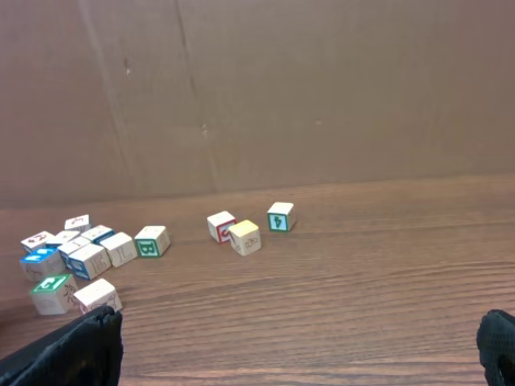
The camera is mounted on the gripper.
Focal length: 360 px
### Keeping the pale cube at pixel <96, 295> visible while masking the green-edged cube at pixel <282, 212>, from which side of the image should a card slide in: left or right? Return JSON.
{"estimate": "right"}

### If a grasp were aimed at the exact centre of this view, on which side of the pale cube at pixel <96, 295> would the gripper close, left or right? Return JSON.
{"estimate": "right"}

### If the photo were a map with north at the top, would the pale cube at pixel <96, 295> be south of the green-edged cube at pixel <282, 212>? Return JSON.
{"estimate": "yes"}

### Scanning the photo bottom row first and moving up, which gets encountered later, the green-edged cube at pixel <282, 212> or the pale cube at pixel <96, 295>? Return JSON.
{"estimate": "the green-edged cube"}

